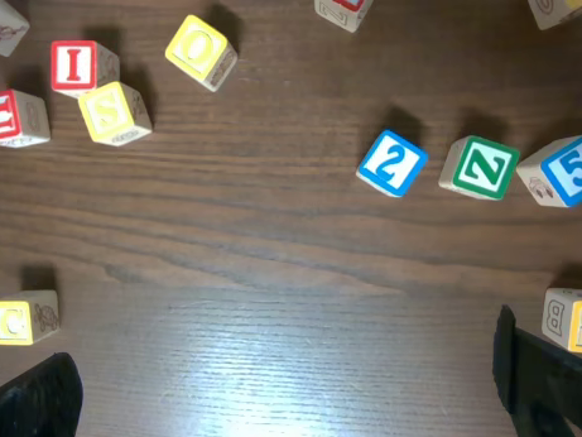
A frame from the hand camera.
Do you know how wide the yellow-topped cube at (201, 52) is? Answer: about 3.9 centimeters
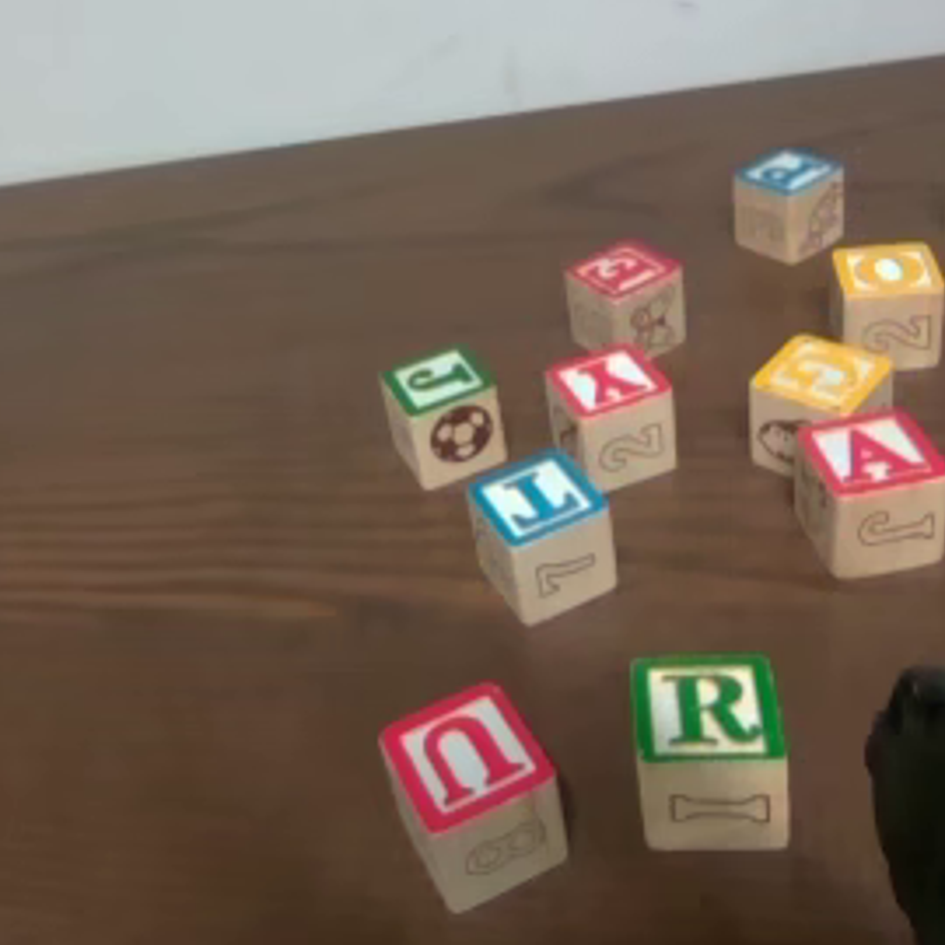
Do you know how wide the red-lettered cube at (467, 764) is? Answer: about 3.2 centimeters
